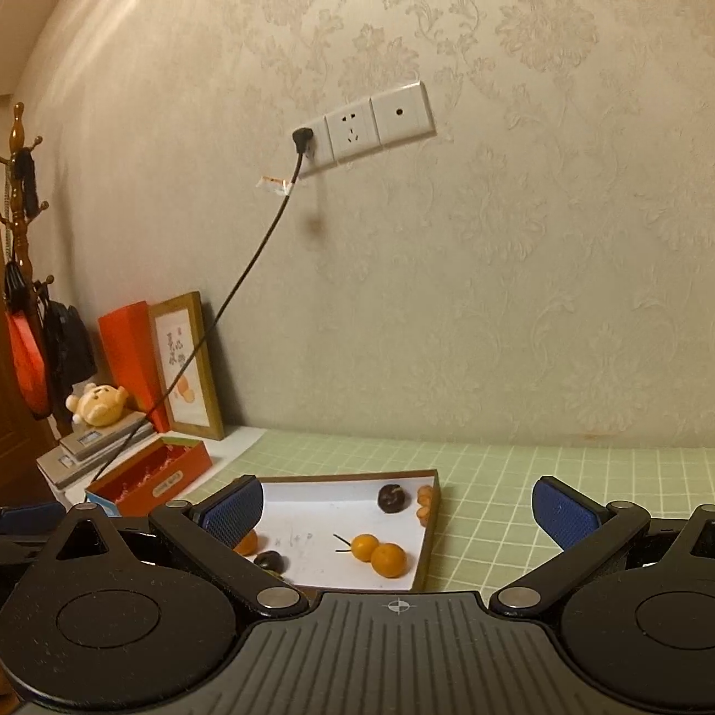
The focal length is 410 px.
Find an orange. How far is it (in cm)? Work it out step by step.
Position in the image: (388, 557)
Opposite edges: (370, 560), (406, 560)
Apparent span = 406 - 370 = 36 px
True span ≈ 3.8 cm
Distance = focal length · true span / apparent span = 410 · 3.8 / 36 = 43.3 cm
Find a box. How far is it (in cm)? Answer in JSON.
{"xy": [135, 498], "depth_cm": 58.2}
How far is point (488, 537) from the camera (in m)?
0.44
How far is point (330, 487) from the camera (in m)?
0.57
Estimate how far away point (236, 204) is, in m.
0.71
